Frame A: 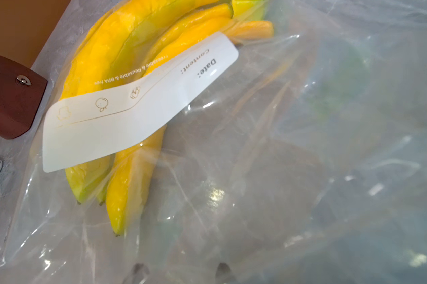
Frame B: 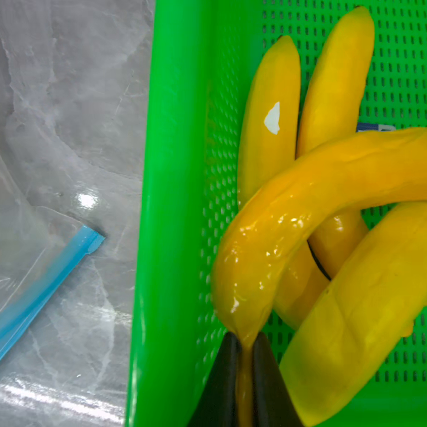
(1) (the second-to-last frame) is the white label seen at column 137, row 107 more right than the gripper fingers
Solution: No
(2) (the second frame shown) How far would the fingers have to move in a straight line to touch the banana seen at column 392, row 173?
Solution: Close to 8.8 cm.
